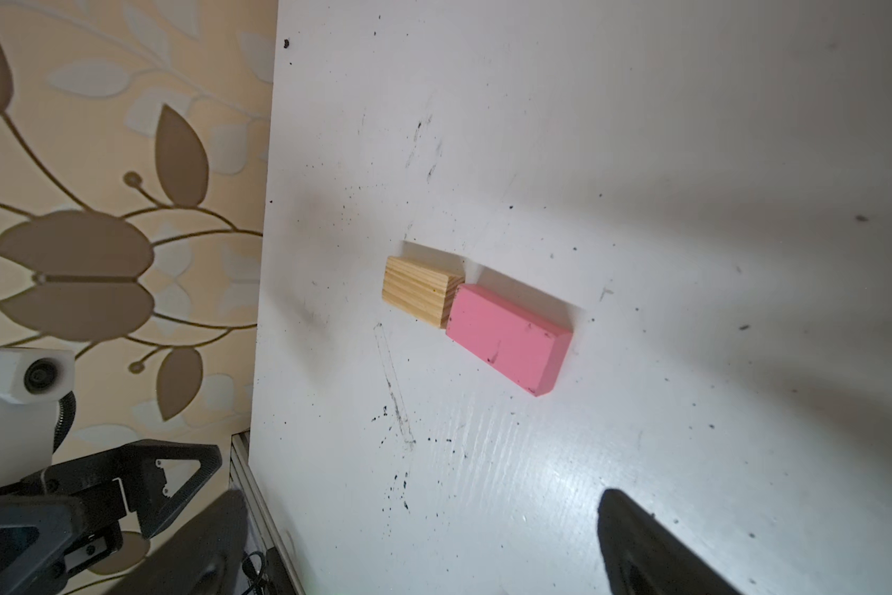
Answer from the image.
The up/down offset of the pink block at 507,337 from the tool axis, in the gripper's frame, is 0.2 inches up.
To line up with the pink block at 507,337, the gripper must shift right.
The pink block at 507,337 lies ahead of the gripper tips, along the gripper axis, by 3.1 inches.
